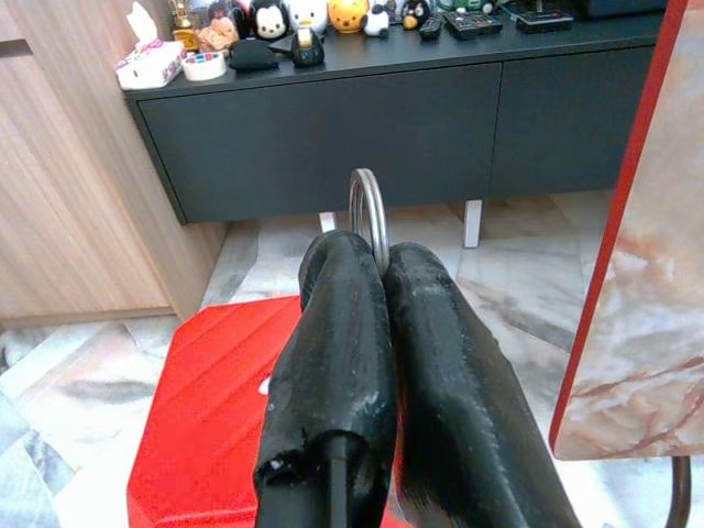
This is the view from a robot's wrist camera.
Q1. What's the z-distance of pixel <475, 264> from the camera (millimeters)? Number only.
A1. 1233

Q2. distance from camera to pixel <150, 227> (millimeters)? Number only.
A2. 1017

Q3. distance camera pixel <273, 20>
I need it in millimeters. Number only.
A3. 1128

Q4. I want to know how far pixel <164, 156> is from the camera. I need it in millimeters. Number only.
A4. 1037

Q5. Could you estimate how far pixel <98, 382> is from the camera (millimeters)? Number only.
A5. 1066

